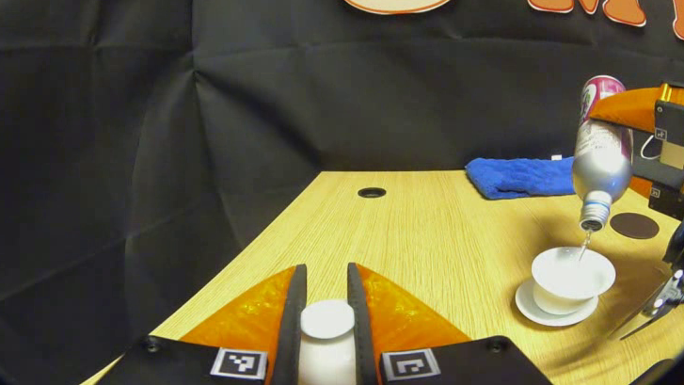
Under 1000 millimeters from the camera, point 192,55?
Answer: Yes
In the actual world, point 270,131 is how far from point 407,236?
Answer: Best guess: 424 millimeters.
What's the camera depth reading for point 419,200?
Answer: Maybe 545 millimeters.
Looking at this photo, what's the depth of point 207,291?
Answer: About 279 millimeters.
Ranking point 285,214 and point 345,131 by distance from the camera, which comes out farther?
Answer: point 345,131
Looking at this photo, is point 270,131 or point 407,236 farther from where the picture was taken?
Answer: Point 270,131, I'd say.
